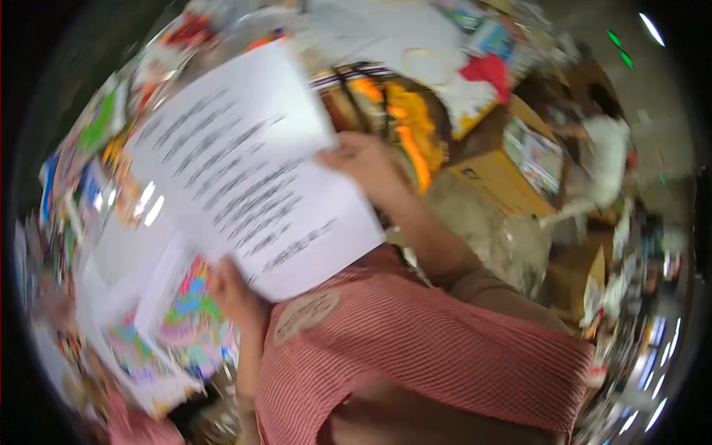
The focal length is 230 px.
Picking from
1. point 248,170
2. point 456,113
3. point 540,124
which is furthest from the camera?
point 540,124

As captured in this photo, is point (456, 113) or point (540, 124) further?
point (540, 124)

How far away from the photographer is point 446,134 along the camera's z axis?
25.39 inches

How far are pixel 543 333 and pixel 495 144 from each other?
4.496 feet

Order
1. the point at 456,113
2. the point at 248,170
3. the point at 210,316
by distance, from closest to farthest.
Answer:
the point at 248,170, the point at 210,316, the point at 456,113

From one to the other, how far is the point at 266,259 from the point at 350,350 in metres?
0.15

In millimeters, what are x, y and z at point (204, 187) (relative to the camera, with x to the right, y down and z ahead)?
(-178, -42, 207)

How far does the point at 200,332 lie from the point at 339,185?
65.3 centimetres

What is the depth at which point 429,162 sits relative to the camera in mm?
645

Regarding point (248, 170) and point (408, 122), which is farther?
point (408, 122)

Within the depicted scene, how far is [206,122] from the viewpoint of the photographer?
0.564 feet

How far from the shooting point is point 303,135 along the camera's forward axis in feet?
0.76

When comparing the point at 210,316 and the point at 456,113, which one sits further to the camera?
the point at 456,113

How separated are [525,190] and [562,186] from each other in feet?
1.14

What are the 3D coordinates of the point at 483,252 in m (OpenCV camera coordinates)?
(0.960, 0.217, 1.646)

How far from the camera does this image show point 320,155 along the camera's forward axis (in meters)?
0.25

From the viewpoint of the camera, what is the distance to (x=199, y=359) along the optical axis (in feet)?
1.65

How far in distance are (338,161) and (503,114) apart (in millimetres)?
1378

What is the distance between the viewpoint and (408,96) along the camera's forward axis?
0.55 meters

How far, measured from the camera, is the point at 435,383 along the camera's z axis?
14.3 cm

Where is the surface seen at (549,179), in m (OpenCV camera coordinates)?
(1.308, -0.320, 1.184)

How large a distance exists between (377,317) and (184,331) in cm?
70.1

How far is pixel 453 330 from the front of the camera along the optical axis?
0.18 metres
